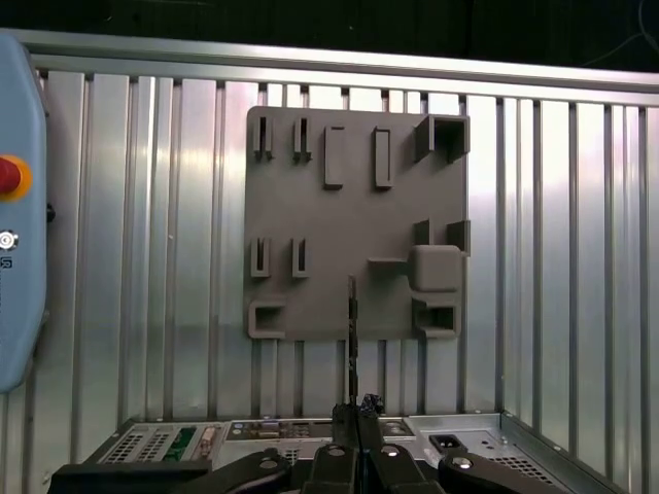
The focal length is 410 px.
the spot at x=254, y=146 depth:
35.3 cm.
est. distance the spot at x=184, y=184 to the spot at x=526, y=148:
33.8 cm.
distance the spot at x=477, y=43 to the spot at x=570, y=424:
119.6 cm.
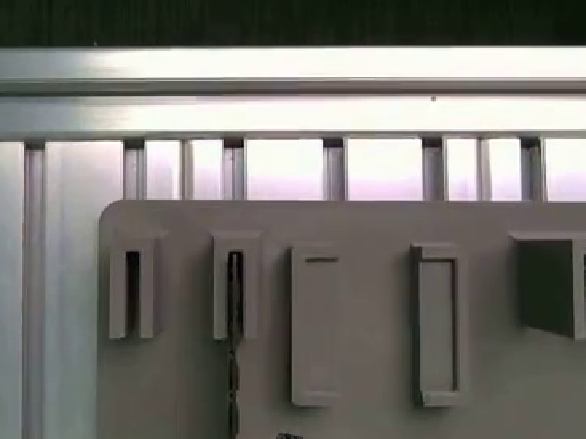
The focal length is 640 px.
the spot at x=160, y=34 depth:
105.2 cm.
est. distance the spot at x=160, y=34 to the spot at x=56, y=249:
88.6 cm.
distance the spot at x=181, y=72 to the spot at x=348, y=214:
8.6 cm.
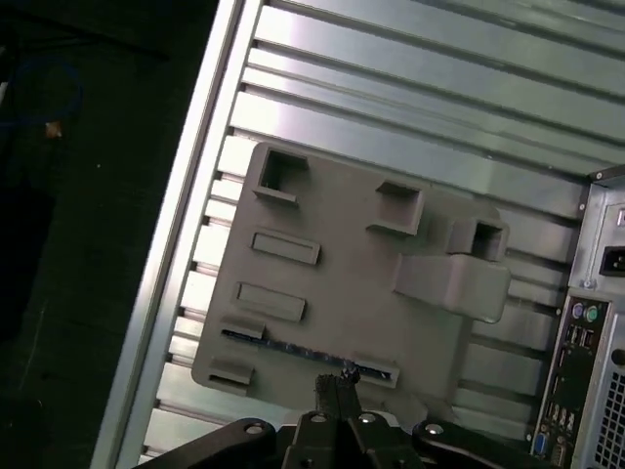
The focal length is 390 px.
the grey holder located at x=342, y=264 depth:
32.2 cm.
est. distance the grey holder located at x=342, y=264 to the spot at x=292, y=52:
19.0 cm.
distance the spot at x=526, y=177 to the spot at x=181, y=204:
30.0 cm.
